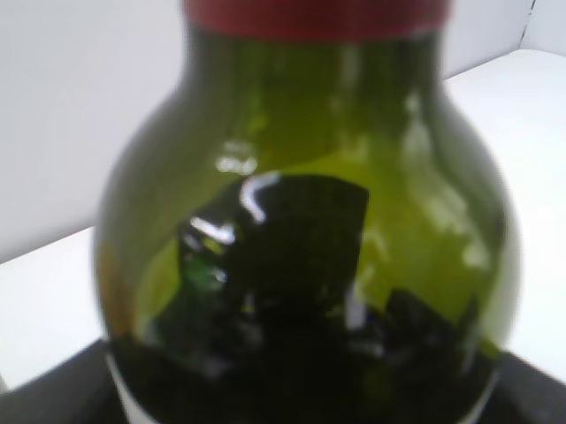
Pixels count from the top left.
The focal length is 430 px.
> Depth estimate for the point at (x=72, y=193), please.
About 0.314 m
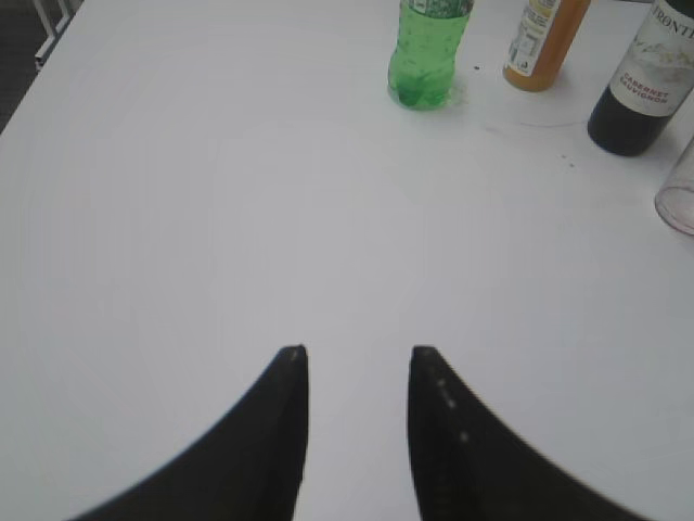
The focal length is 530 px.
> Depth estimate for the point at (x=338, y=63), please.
About 0.520 m
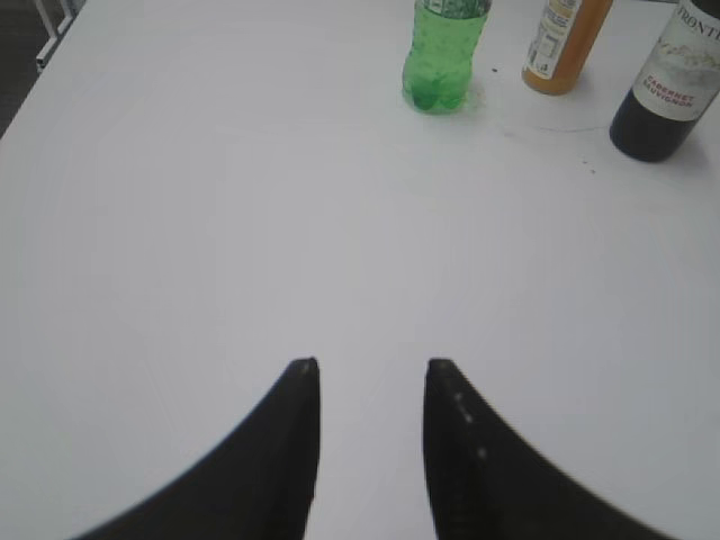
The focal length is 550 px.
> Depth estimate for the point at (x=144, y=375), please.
About 0.308 m
